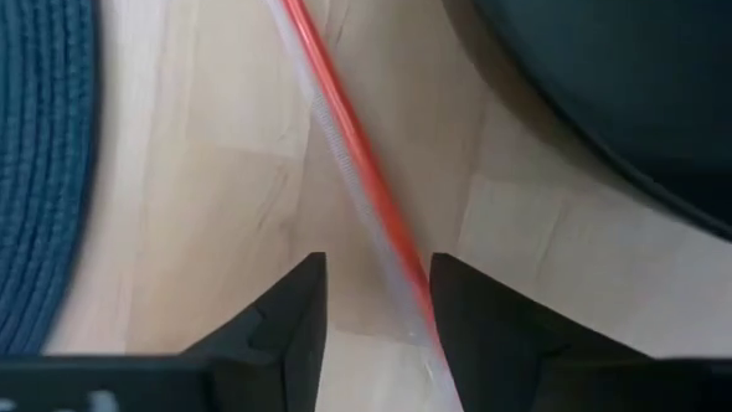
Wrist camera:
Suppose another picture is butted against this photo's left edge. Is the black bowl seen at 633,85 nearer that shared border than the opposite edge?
no
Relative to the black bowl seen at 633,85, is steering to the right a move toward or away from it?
toward
